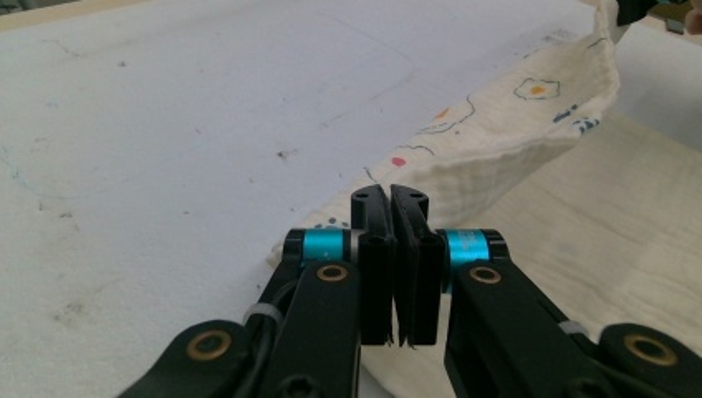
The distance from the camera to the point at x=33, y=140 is 0.21 metres.
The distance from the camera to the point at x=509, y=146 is 0.17 metres.
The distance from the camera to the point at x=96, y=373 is 0.14 metres.
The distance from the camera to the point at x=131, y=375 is 0.14 metres.
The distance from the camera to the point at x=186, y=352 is 0.05 metres.
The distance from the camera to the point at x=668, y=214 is 0.23 metres.
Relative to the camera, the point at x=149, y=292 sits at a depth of 0.16 metres.
